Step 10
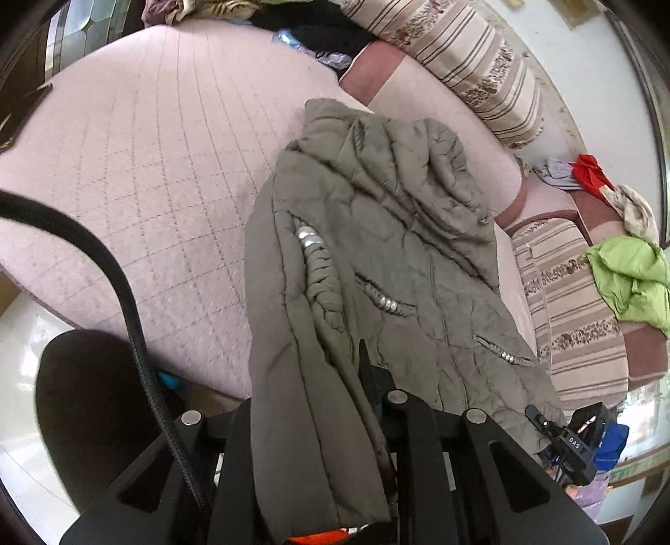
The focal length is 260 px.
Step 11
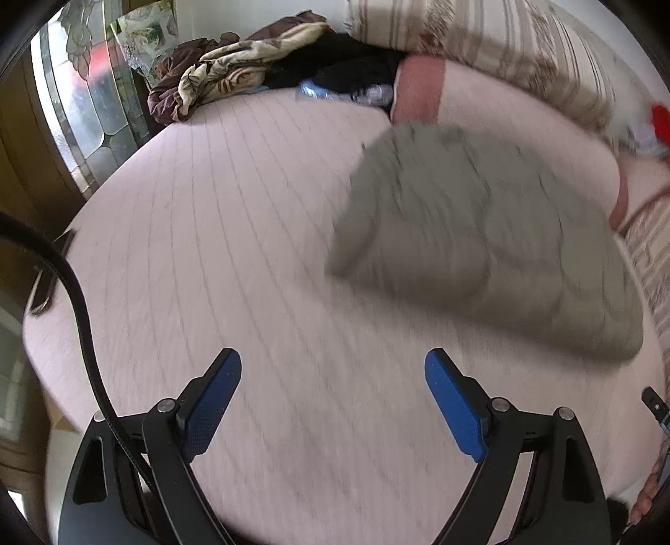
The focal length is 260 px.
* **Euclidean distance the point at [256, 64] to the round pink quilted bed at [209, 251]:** 573 mm.
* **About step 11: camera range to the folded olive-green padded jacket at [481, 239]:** 193 mm.
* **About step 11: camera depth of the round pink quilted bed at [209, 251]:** 264 mm.
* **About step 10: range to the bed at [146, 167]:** 202 mm.
